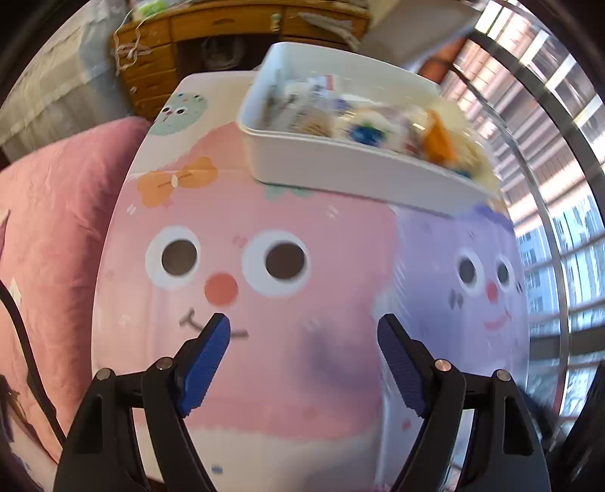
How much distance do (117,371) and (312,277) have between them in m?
0.244

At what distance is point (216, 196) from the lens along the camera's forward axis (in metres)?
0.247

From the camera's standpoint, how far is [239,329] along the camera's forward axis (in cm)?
20.8

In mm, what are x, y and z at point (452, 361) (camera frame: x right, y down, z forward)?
(186, 129, 221)

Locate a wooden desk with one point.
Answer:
(241, 29)

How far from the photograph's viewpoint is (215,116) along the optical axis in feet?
0.948

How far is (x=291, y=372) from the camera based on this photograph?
201 millimetres

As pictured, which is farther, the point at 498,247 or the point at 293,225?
the point at 498,247

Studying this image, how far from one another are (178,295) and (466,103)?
2.989 feet

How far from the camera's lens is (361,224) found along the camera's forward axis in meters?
0.258

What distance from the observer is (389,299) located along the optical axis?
23.6 centimetres

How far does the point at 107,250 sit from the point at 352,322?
29.4cm

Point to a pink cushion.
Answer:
(49, 234)

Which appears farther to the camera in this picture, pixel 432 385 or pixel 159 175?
pixel 159 175

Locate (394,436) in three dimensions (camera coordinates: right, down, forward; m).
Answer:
(0.105, 0.200, 0.187)

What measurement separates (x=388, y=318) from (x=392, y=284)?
5.64 inches

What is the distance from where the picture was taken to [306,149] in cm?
19.2

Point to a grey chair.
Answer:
(411, 23)

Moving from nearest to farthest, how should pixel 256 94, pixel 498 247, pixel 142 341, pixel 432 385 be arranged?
pixel 432 385 → pixel 142 341 → pixel 256 94 → pixel 498 247

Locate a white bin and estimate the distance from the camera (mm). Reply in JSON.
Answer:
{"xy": [340, 166], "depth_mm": 213}

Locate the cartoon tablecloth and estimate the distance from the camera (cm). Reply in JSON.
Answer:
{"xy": [264, 211], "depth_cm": 24.8}

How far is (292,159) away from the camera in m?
0.209
